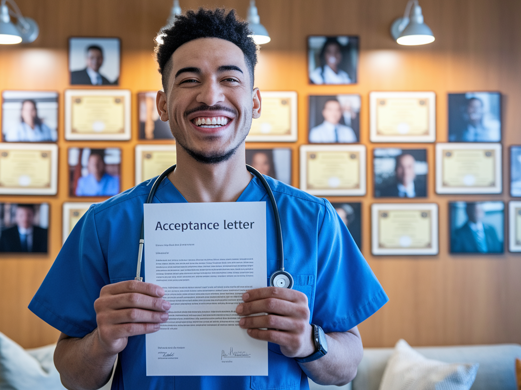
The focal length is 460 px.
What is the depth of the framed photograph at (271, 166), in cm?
300.4
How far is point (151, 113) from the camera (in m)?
2.992
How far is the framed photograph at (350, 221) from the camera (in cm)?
299.8
